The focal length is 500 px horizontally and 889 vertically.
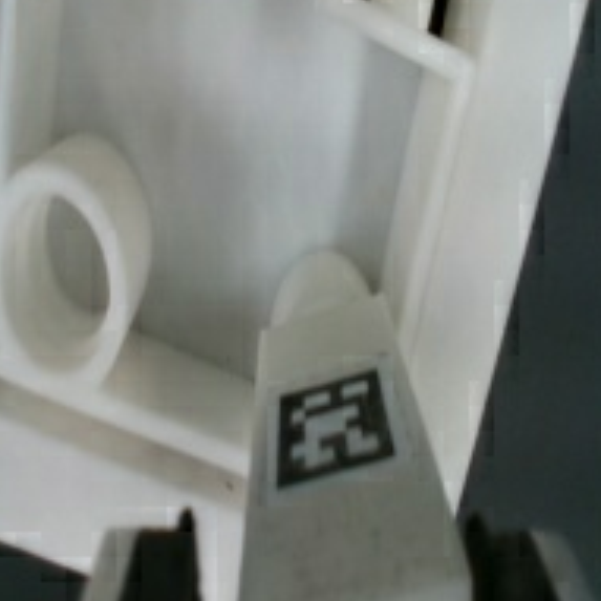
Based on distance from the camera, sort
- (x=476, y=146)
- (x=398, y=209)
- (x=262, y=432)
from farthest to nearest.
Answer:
(x=398, y=209) → (x=476, y=146) → (x=262, y=432)

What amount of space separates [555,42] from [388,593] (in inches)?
3.29

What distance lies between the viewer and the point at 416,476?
0.077m

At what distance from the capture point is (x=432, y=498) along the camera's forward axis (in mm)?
74

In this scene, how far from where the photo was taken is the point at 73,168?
0.116m

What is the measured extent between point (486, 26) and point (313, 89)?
0.149ft

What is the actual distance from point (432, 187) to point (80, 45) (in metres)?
0.092

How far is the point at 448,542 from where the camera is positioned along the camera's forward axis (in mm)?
68

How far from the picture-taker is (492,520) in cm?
16.5

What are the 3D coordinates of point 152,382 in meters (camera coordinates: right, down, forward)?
(-0.040, 0.012, 0.134)

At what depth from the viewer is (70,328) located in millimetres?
131

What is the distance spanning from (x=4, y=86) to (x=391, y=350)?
8.9 cm

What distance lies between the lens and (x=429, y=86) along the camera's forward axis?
129 millimetres

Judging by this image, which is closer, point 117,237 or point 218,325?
point 117,237

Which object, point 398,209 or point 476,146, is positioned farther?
point 398,209

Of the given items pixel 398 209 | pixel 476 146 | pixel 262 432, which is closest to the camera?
pixel 262 432

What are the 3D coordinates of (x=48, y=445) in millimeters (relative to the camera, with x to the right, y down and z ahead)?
(-63, 20, 124)

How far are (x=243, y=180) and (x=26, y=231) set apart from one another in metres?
0.055

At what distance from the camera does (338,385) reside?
0.320 ft

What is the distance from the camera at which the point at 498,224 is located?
0.117m

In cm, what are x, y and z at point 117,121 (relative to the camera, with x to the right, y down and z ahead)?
(-4.9, -2.7, 13.5)

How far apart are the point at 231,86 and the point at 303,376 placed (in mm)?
56

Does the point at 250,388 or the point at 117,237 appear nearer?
the point at 117,237
